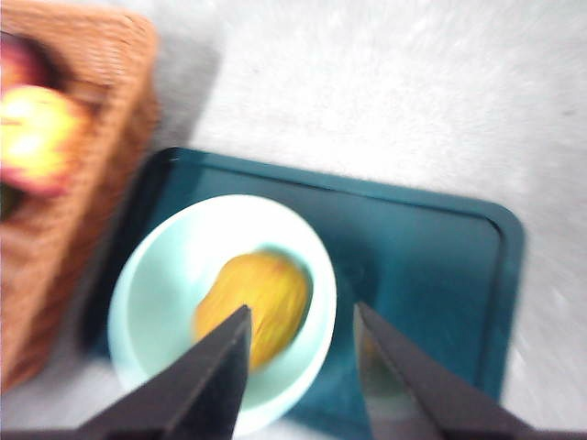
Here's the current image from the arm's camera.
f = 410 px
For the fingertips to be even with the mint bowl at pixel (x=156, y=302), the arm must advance 4.3 inches.
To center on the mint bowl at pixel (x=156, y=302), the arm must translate left.
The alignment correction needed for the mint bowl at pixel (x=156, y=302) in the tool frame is 3.4 inches left and 2.5 inches down.
